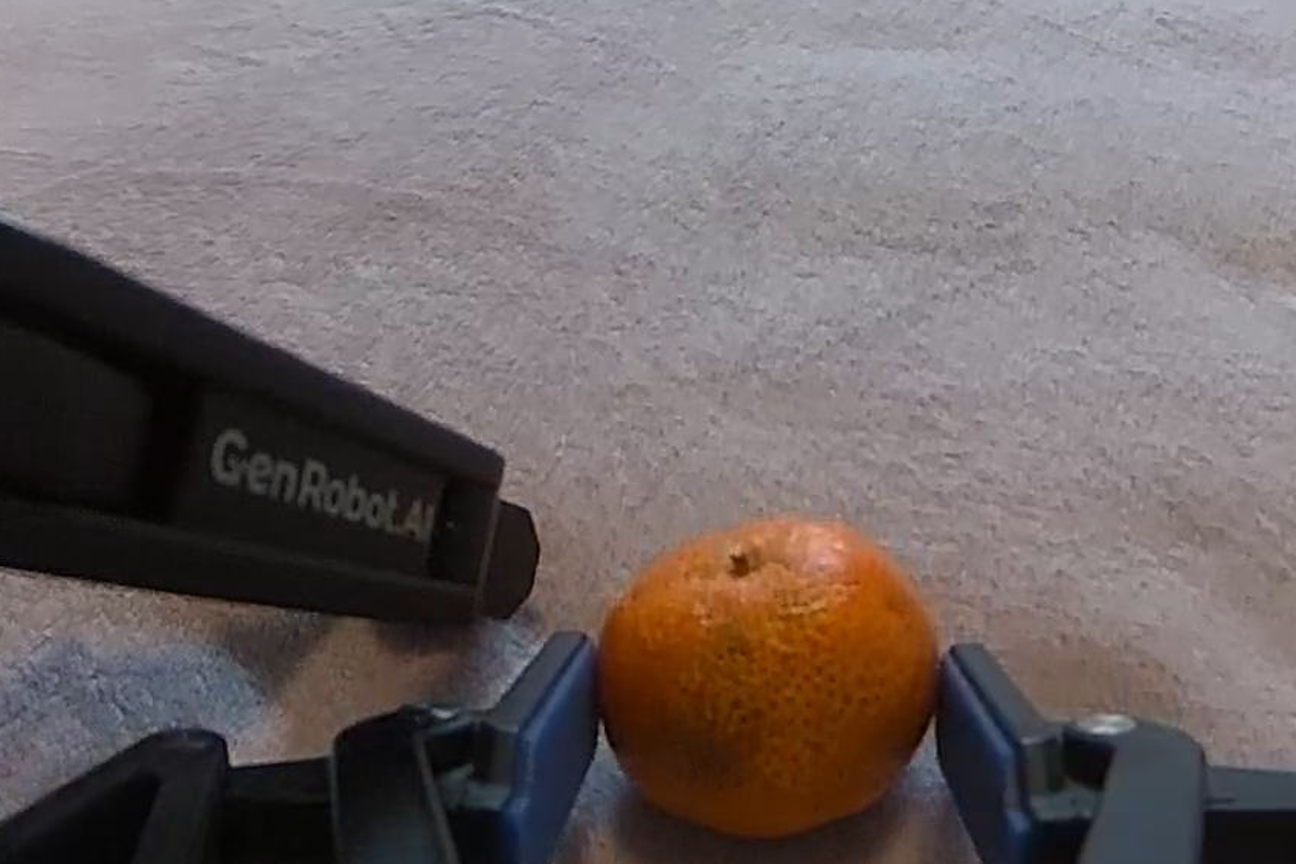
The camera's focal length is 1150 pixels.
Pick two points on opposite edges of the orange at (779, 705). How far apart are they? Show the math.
Real size ≈ 3.8 cm
Edge pixels: (718, 532), (822, 827)
Size in the image = √((822 - 718)² + (827 - 532)²) = 313 px
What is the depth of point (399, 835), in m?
0.08
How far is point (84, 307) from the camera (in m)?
0.06
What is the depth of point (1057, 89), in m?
0.32
